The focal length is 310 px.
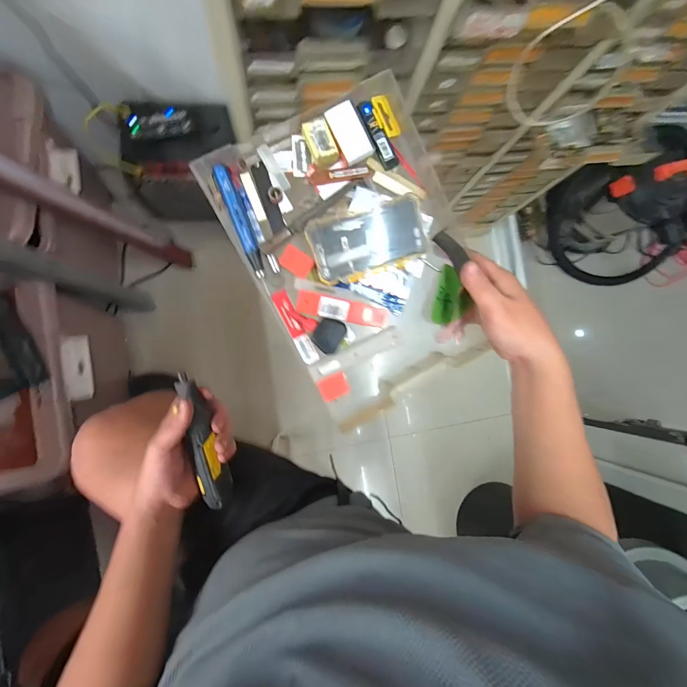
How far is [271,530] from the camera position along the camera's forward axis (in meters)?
0.423

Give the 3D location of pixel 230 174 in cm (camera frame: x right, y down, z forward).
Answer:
(-12.2, -18.3, 34.0)

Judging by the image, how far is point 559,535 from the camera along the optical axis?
0.293 meters

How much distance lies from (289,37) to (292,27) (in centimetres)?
1.1

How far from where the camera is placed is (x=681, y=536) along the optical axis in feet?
2.528

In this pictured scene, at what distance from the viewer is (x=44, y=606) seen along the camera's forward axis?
632mm

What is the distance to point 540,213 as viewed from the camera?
1.317 metres

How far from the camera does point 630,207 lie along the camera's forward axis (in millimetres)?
989

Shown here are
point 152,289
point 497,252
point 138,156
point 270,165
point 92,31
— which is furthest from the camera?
point 497,252

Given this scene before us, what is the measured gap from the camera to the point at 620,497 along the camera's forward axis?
916 mm

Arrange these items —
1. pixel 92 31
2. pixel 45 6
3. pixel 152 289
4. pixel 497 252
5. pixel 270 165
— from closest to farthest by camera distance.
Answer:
pixel 270 165 < pixel 45 6 < pixel 92 31 < pixel 152 289 < pixel 497 252

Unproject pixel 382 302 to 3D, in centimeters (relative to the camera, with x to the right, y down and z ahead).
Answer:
(4.7, -4.9, 37.9)

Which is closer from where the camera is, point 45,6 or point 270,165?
point 270,165

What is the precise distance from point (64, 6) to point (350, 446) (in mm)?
1200

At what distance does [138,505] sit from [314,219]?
1.290ft

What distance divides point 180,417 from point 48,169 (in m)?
0.714

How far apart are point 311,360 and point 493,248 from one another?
1.045 metres

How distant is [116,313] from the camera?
1009 mm

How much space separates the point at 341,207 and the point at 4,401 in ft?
2.391

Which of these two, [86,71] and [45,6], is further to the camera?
[86,71]

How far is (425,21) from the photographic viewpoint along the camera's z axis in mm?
384

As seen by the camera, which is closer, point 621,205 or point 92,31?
point 92,31

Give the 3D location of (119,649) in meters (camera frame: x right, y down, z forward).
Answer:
(-0.231, 0.315, 0.324)
